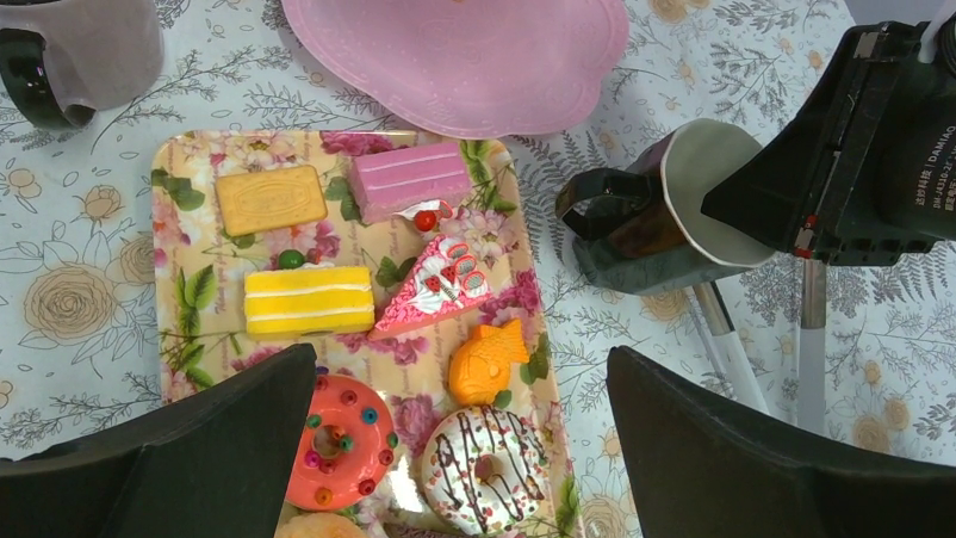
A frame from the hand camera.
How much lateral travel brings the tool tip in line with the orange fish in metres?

Right by 0.016 m

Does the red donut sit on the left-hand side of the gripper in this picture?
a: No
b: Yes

b

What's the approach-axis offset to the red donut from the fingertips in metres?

0.015 m

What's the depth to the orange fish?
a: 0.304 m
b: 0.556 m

a

